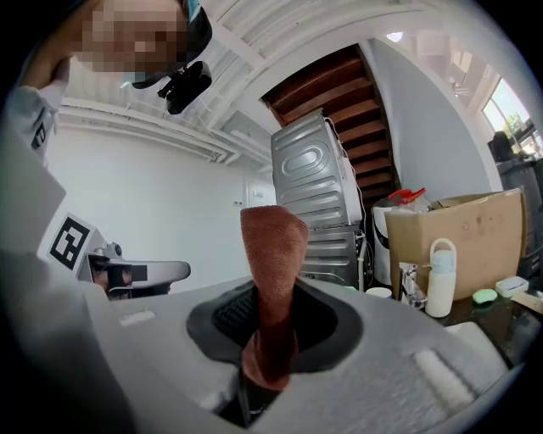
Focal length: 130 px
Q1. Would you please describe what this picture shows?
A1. A wide-angle view from a gripper shows a reddish-brown cloth in front, with a cardboard box, a pale bottle with a loop handle and stacked metallic appliances behind it, and a person whose face is blurred at the upper left.

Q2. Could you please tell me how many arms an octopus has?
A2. Eight arms.

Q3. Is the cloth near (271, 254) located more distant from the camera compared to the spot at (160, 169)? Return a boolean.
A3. False

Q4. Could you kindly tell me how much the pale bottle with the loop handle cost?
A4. Sorry, the photo can't show that.

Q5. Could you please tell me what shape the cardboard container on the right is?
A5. It is shaped like a rectangular box.

